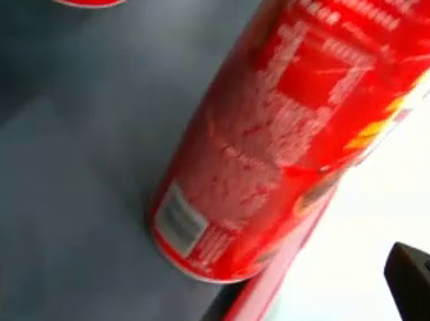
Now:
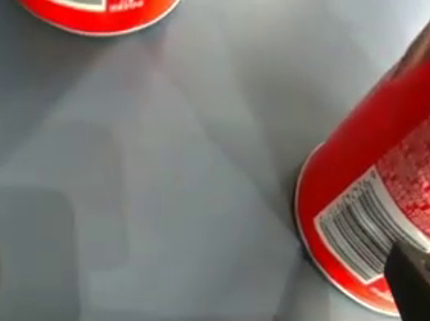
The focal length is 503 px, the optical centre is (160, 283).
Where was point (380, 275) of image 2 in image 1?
[193, 252]
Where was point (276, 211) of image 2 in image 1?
[136, 215]
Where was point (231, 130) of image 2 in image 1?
[111, 164]
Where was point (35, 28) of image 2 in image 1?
out of view
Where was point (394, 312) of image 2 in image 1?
[207, 279]
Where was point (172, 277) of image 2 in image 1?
[63, 250]
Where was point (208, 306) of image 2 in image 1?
[86, 268]
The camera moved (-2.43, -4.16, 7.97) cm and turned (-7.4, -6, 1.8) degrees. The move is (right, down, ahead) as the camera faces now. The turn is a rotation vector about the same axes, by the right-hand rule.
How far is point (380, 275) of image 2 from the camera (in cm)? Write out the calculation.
Match in image 1: (193, 252)
Lens distortion: small
Without the rotation = (193, 252) rotated by (7.4, 6, -1.8) degrees = (245, 183)
Shift in x = 245 - 380 = -135 px
Pixels from centre = 245 - 160 = 85 px
Depth = (focal length * move right - pixels from centre * move ahead) / shift = (503 * (-2.43) - 85 * 7.97) / (-135) = (-1222.29 - 677.45) / (-135) = -1899.74 / (-135) = 14.1 cm
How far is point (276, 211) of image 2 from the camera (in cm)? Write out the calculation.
Match in image 1: (136, 215)
Lens distortion: small
Without the rotation = (136, 215) rotated by (7.4, 6, -1.8) degrees = (186, 147)
Shift in x = 186 - 276 = -90 px
Pixels from centre = 186 - 160 = 26 px
Depth = (focal length * move right - pixels from centre * move ahead) / shift = (503 * (-2.43) - 26 * 7.97) / (-90) = (-1222.29 - 207.22) / (-90) = -1429.51 / (-90) = 15.9 cm
